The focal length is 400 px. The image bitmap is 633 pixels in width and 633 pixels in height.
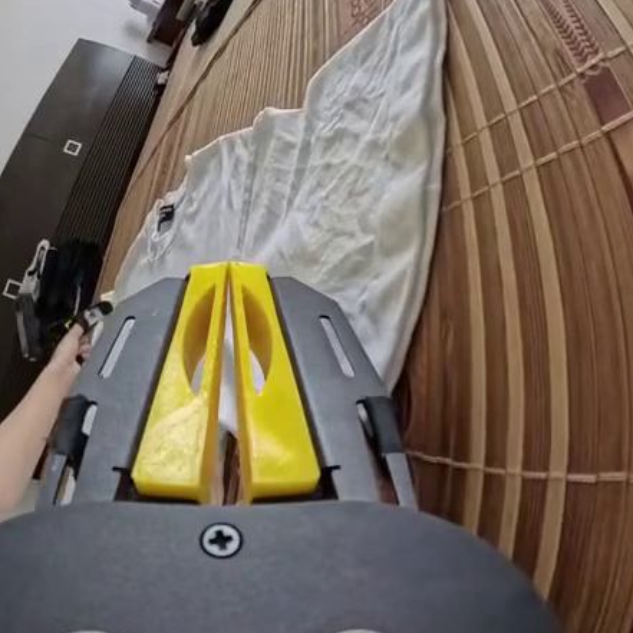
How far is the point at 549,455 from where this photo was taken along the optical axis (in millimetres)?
114

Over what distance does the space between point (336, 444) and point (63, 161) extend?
2036 mm

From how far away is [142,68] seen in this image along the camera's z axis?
1770mm

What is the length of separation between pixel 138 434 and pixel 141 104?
7.201 feet

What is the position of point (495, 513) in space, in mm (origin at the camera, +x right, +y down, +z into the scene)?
(60, 66, 123)

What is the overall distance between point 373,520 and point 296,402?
0.028m

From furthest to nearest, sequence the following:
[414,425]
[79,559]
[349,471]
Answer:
[414,425]
[349,471]
[79,559]

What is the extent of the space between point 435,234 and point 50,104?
2.184m

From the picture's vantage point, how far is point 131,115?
172.7 cm

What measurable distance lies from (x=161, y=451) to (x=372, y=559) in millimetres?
37

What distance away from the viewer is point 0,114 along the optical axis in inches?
54.85

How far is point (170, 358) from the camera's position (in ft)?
0.265

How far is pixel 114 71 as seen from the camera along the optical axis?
1700 millimetres

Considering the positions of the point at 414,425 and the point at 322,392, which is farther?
the point at 414,425

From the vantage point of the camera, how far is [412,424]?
163 mm

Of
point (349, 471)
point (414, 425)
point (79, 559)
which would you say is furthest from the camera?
point (414, 425)

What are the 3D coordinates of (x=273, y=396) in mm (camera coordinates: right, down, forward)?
(-8, 15, 78)

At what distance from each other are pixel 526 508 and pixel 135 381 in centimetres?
11.9

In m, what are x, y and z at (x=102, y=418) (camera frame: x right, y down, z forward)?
(-0.037, 0.020, 0.066)

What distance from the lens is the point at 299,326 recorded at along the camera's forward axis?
0.092m

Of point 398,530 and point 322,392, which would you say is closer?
point 398,530

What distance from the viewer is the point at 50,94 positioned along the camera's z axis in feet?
5.052

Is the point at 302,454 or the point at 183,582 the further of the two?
the point at 302,454
